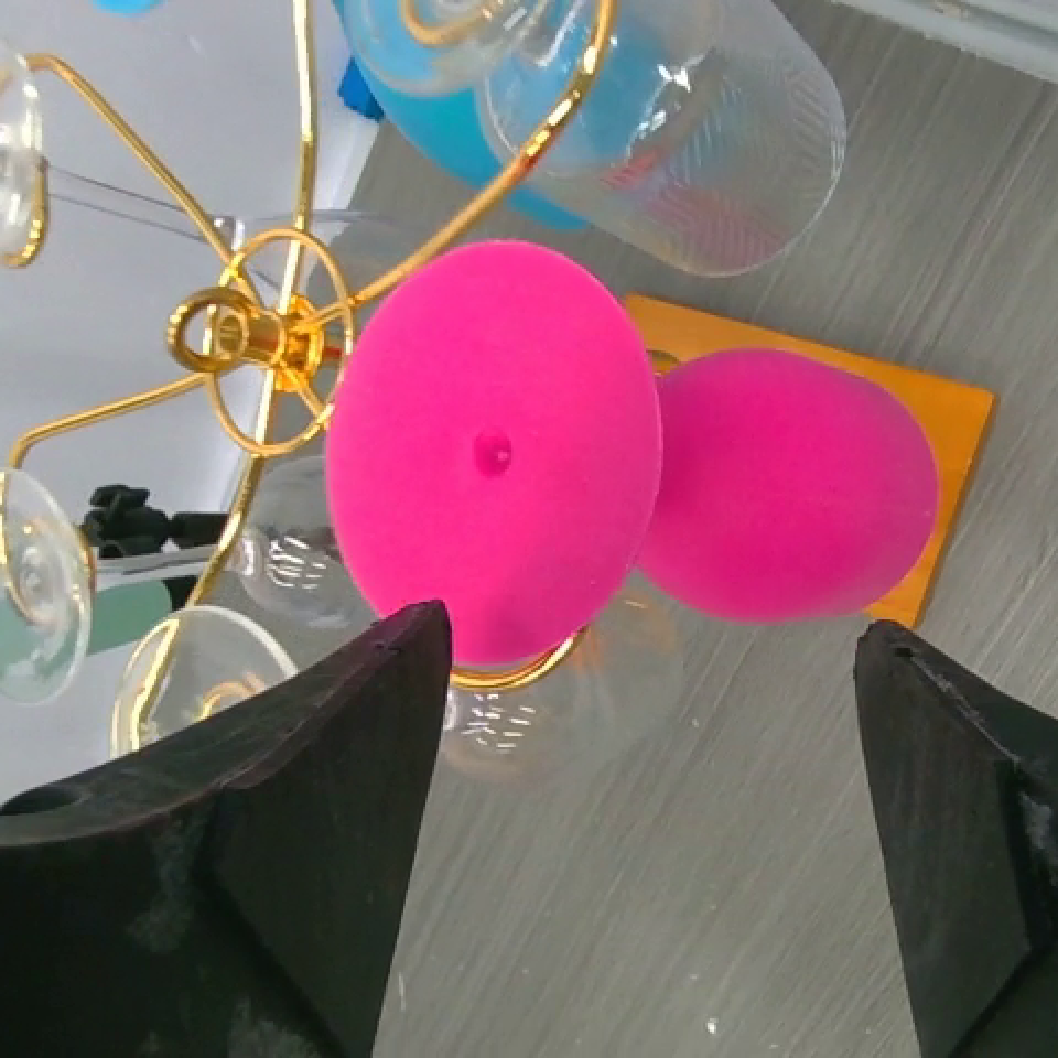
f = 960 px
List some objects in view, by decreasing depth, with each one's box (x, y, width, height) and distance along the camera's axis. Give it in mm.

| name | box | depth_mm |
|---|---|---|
| clear drinking glass | [46, 165, 382, 139] | 644 |
| orange square board | [624, 295, 372, 333] | 446 |
| pink silicone cup | [639, 348, 300, 276] | 235 |
| clear drinking glass | [481, 0, 365, 276] | 209 |
| pink silicone cup | [326, 242, 335, 426] | 176 |

